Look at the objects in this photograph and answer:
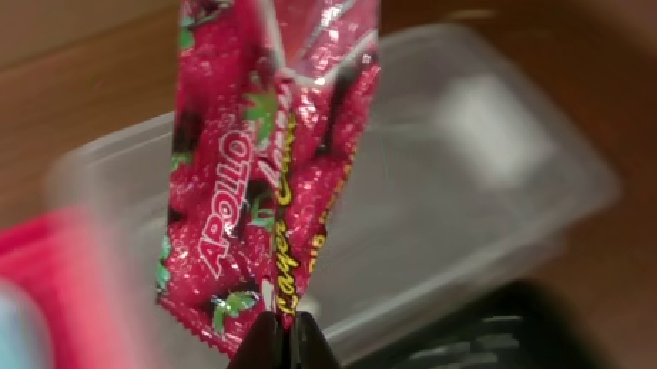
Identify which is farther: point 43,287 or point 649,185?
point 649,185

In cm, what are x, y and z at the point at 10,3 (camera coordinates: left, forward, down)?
(32.2, 42.9, -18.4)

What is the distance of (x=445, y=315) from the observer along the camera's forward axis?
0.36 meters

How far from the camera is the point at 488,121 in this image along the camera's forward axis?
382mm

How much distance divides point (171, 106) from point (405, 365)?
1.037 feet

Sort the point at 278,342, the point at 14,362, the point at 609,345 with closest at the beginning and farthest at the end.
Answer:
the point at 278,342 < the point at 14,362 < the point at 609,345

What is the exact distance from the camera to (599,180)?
441mm

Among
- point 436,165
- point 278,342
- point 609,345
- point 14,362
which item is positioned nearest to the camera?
point 278,342

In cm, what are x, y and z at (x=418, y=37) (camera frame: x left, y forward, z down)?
(-7.2, 37.9, -12.0)

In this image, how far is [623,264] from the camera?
398 mm

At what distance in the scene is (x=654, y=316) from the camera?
37.8 cm

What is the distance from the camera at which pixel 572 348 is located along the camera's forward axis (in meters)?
0.34

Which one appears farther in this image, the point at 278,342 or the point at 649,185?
the point at 649,185

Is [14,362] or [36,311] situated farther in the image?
[36,311]

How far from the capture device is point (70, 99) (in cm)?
44.8

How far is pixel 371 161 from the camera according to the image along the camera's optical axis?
1.405 ft

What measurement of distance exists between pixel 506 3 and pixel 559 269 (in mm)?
338

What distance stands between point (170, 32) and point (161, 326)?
334 mm

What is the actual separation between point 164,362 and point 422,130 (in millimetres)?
300

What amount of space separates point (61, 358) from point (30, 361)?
21mm

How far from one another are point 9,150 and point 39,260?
13.1 centimetres

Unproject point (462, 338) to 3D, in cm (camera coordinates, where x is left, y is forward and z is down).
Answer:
(-9.7, 35.3, 11.2)

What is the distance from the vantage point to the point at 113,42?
49.3cm
